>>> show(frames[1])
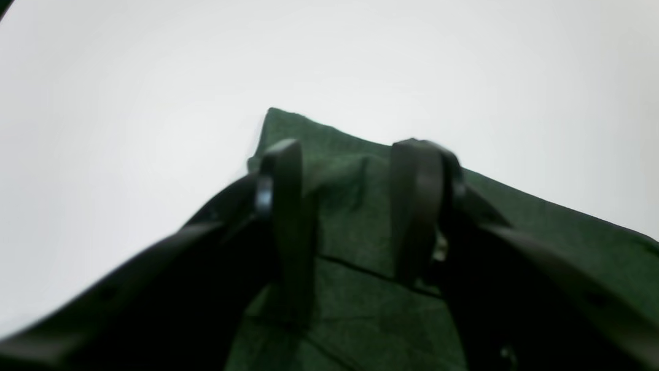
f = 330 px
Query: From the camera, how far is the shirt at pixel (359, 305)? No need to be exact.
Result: I'd estimate 6 inches.
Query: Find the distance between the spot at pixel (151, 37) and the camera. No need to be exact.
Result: It's 7 inches away.
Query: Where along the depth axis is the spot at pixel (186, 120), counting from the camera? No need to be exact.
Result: The camera is 7 inches from the spot at pixel (186, 120).
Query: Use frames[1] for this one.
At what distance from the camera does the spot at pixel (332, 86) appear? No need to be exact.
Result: The spot at pixel (332, 86) sits about 8 inches away.
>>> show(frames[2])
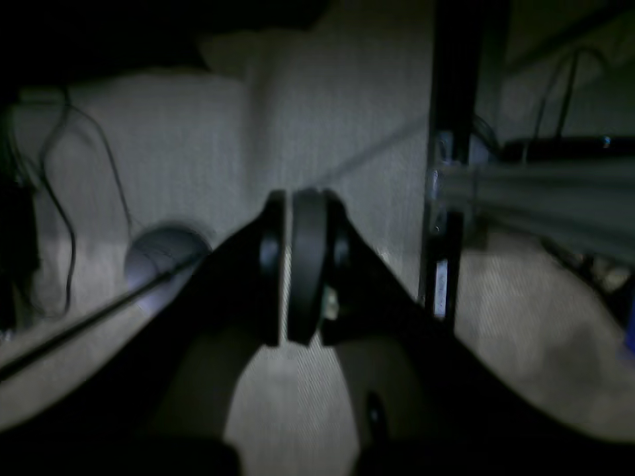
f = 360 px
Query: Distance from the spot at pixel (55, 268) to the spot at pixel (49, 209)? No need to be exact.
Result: They're about 3 inches apart.
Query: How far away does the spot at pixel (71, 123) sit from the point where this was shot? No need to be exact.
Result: Maybe 17 inches.
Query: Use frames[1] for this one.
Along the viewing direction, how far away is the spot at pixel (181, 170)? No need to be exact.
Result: Close to 7 inches.
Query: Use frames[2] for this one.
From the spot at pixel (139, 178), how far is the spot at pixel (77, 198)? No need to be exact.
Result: Close to 3 inches.
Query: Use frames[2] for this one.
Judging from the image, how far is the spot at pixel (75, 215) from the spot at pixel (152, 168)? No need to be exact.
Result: Around 5 inches, point to point.
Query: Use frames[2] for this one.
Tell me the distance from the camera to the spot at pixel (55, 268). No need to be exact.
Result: The depth is 18 inches.
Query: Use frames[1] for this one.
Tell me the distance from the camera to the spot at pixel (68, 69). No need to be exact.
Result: The camera is 7 inches from the spot at pixel (68, 69).
